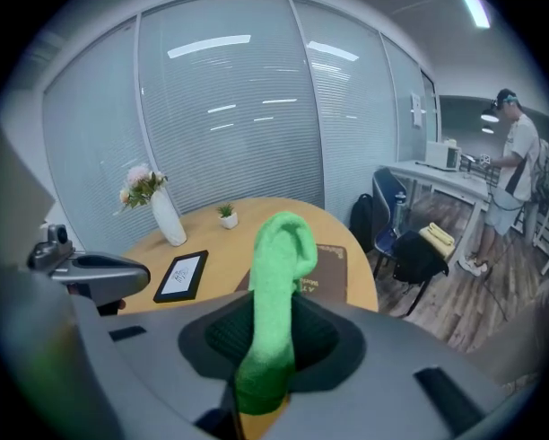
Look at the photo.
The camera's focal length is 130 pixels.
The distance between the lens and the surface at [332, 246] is 239 millimetres.
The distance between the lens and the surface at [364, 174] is 1120 millimetres.
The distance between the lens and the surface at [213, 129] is 665 millimetres.
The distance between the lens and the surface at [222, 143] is 714 millimetres.
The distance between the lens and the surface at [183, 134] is 620 millimetres.
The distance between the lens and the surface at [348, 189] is 1128 millimetres.
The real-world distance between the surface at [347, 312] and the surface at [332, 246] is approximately 189 millimetres.
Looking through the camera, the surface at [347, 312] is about 62 millimetres away.
